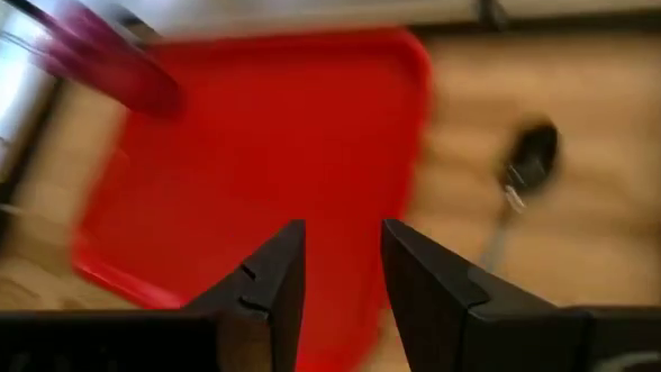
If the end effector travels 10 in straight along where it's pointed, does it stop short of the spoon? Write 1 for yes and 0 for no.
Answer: 0
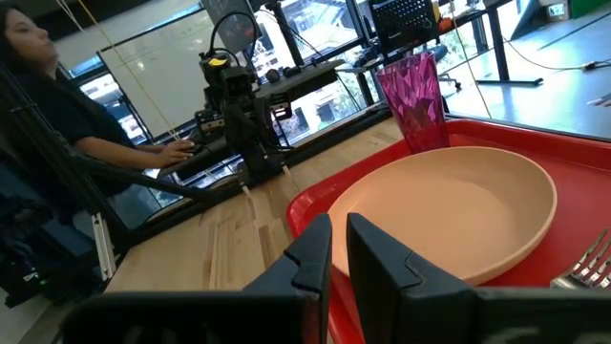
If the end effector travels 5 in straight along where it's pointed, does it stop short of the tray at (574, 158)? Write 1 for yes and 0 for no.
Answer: 1
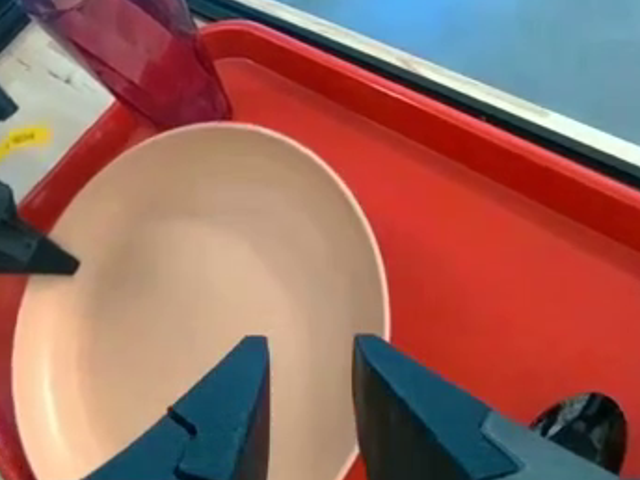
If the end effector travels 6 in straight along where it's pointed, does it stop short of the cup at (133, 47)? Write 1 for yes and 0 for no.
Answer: 1
